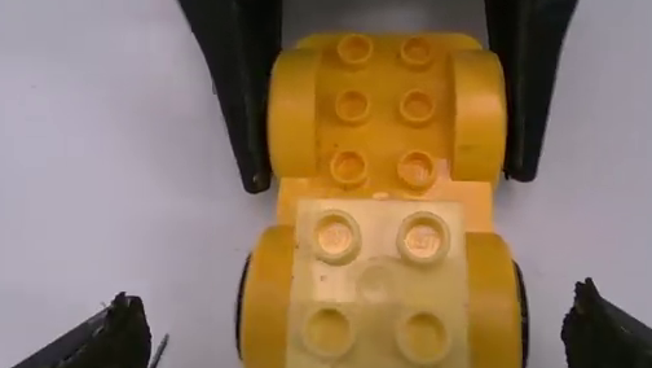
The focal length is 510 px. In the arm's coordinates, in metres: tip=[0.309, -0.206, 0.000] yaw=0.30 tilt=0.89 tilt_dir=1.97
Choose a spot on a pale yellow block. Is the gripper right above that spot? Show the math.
Pale yellow block: at (379, 324)
Where the gripper would land: (350, 324)
Gap right in the image ≈ 0.005 m
Gap up in the image ≈ 0.000 m
Image right, in the arm's axes = (cos(yaw), sin(yaw)) = (cos(0.30), sin(0.30)) = (0.955, 0.296)
Image up, in the arm's axes = (-sin(yaw), cos(yaw)) = (-0.296, 0.955)
Move = gap right × image right + gap up × image up = 0.005 × (0.955, 0.296) + 0.000 × (-0.296, 0.955) = (0.005, 0.001) m
Goal = tip + move = (0.309, -0.206) + (0.005, 0.001) = (0.314, -0.205) m
Length of the move = √(0.005² + 0.001²) = 0.005 m
Lined up (within 0.02 m)? 0.005 < 0.02, so yes
